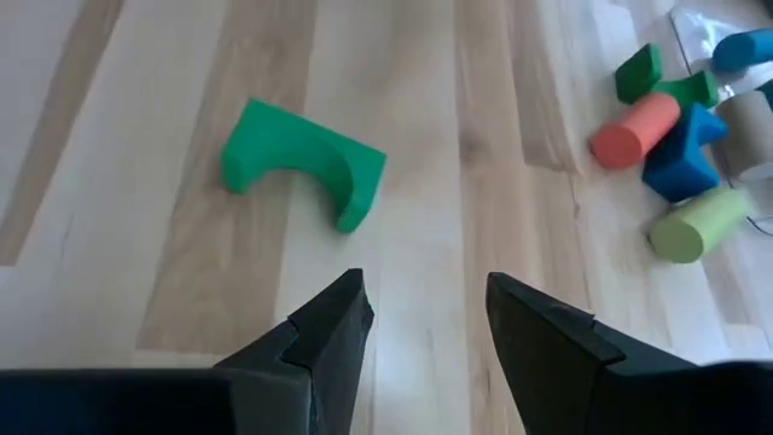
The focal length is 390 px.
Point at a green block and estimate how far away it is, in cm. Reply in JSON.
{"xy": [278, 140], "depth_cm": 16.3}
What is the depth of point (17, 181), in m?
0.146
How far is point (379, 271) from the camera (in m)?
0.179
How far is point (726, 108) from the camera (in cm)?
29.5
